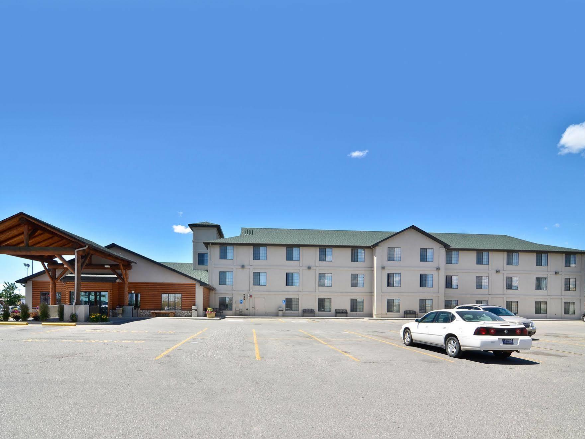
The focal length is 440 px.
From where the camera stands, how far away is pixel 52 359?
11.3 metres

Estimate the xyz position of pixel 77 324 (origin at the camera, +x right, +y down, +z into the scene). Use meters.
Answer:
(-12.40, 6.02, 24.95)

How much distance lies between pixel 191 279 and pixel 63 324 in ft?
51.8

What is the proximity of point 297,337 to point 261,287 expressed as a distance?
27033mm

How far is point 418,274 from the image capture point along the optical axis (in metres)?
46.6

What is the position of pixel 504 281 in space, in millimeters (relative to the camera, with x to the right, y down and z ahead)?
(23253, 6845, 48429)

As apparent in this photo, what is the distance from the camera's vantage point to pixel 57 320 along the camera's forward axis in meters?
27.2

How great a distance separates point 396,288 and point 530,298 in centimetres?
1535

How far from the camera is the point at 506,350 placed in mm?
12803

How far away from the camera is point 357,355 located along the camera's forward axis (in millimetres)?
13323

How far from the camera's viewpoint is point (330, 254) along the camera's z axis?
154 ft

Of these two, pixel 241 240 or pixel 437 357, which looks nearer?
pixel 437 357

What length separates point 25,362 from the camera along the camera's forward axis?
10833mm

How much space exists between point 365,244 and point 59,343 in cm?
3616

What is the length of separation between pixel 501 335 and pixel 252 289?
35126 millimetres

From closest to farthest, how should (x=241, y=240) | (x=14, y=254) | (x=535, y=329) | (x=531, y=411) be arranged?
(x=531, y=411) → (x=535, y=329) → (x=14, y=254) → (x=241, y=240)

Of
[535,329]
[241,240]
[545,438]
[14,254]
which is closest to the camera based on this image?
[545,438]

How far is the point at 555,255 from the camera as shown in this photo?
49.2 m

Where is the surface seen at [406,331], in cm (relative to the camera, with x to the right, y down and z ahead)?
(427, 417, 1640)

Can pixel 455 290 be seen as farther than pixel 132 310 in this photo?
Yes

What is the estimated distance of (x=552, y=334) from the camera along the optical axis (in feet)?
81.1

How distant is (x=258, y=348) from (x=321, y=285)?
3201 cm

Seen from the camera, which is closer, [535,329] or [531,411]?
[531,411]
